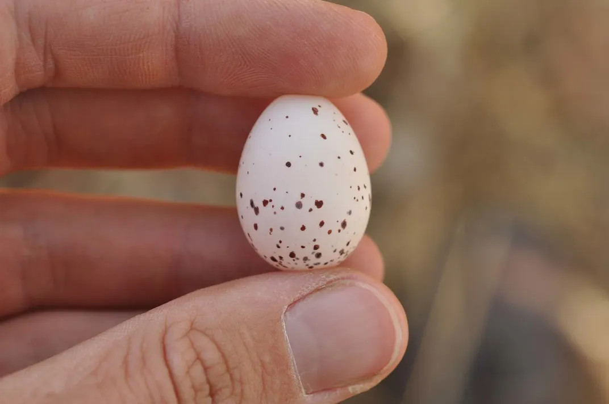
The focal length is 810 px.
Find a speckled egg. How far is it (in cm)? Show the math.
Location: (303, 184)
Edge pixels: (299, 95), (307, 268)
Size in the image = √((307 − 299)² + (268 − 95)²) = 173 px
Real size ≈ 2.0 cm
Distance = focal length × real size ÷ size in the image = 810 × 2.0 ÷ 173 = 9.4 cm
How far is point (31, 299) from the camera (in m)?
0.12
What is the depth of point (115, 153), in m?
0.12
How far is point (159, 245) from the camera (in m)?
0.12
